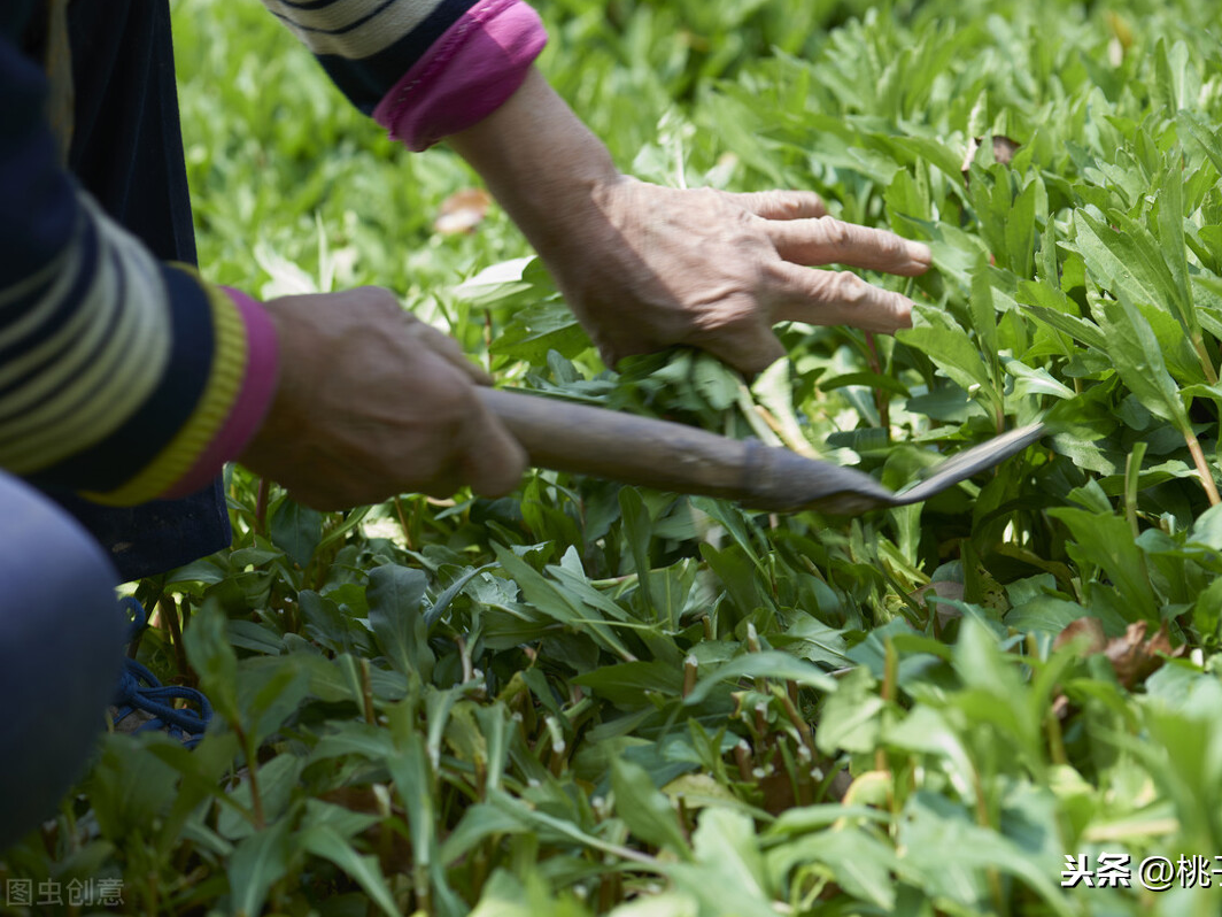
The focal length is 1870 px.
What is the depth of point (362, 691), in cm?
94.5
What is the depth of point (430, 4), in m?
1.070
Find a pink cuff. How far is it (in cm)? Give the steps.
Pixel: (246, 400)
Edges: (187, 494), (268, 315)
Apparent size = √((268 − 187)² + (494 − 315)²) = 196 px
True size ≈ 9.0 cm
Depth = focal length × true size ÷ apparent size = 1870 × 9.0 ÷ 196 = 85.9 cm
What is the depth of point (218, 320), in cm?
84.9
